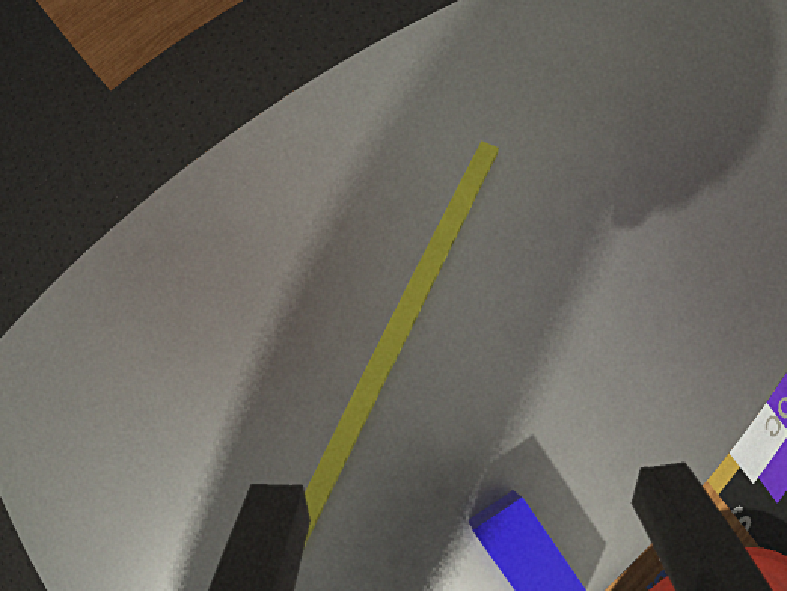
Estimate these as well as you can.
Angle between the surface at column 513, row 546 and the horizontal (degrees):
0°
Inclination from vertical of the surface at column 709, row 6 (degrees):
90°
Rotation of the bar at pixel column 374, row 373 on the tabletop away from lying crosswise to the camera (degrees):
64°
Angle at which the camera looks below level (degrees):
73°
